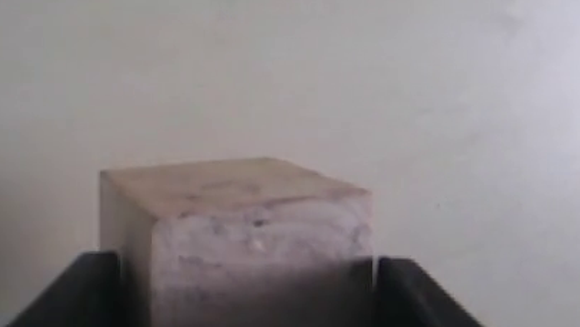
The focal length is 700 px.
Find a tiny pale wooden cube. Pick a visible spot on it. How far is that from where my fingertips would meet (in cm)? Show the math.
Where the fingertips would meet: pixel (256, 308), depth: about 12.0 cm
Tiny pale wooden cube: pixel (247, 253), depth: about 10.6 cm
Ahead = object depth - fingertip depth = 10.6 - 12.0 = -1.4 cm
Right of the fingertips: about -0.2 cm
Down from the fingertips: about -1.2 cm
Total distance = sqrt(ahead^2 + right^2 + down^2) = sqrt((-1.4)^2 + (-0.2)^2 + (-1.2)^2) = 1.9 cm
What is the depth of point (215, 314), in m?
0.105
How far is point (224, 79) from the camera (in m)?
0.187
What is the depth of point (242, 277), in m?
0.106
